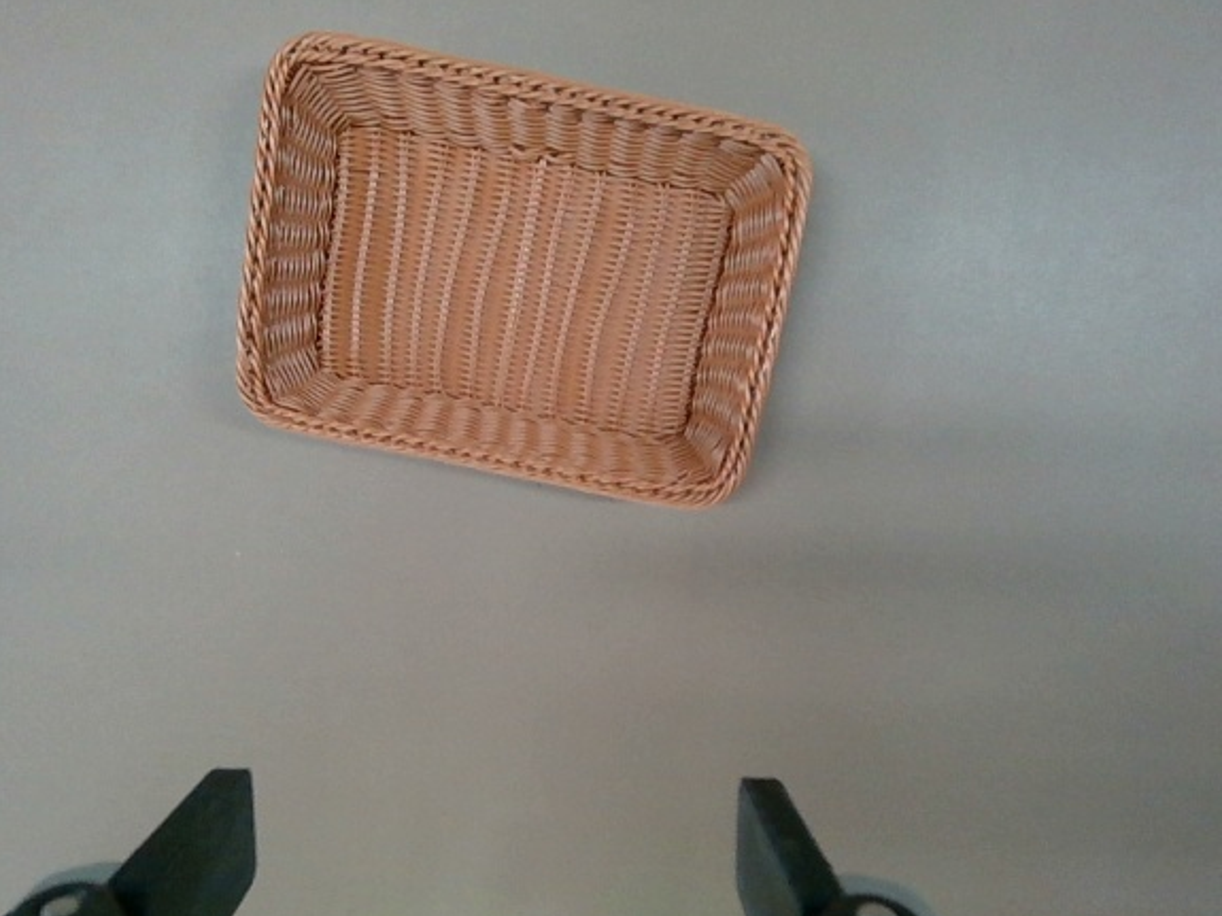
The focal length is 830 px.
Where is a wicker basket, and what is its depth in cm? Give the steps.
Position in the image: (515, 273)
Endpoints: (251, 218), (779, 328)
Apparent span = √((779 − 251)² + (328 − 218)²) = 539 px
Physical span ≈ 34.4 cm
Distance from the camera = focal length × physical span / apparent span = 830 × 34.4 / 539 = 53.0 cm
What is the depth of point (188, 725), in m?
0.66
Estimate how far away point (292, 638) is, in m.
0.64
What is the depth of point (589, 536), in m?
0.62
